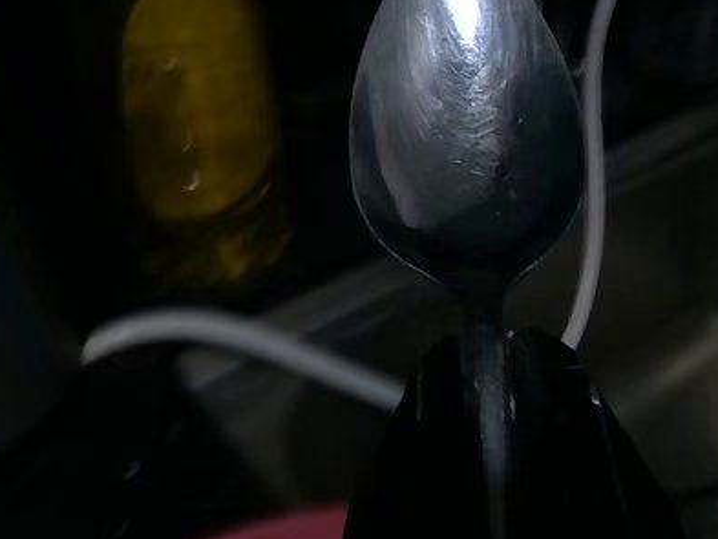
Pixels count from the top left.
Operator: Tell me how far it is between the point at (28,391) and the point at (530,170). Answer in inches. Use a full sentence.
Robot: From the point at (28,391) to the point at (530,170) it is 10 inches.
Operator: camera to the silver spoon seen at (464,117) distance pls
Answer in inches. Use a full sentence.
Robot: By my estimate, the silver spoon seen at (464,117) is 4 inches from the camera.
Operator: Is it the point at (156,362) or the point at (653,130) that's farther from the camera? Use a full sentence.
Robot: Between the point at (156,362) and the point at (653,130), the one lying at greater depth is the point at (653,130).
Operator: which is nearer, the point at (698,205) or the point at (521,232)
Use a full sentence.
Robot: Comparing the point at (698,205) and the point at (521,232), the smaller distance from the camera belongs to the point at (521,232).
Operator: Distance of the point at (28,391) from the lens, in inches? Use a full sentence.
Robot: Along the camera's viewing axis, the point at (28,391) is 12 inches out.
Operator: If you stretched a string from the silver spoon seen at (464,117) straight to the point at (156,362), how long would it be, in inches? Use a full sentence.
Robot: The actual distance between the silver spoon seen at (464,117) and the point at (156,362) is close to 10 inches.
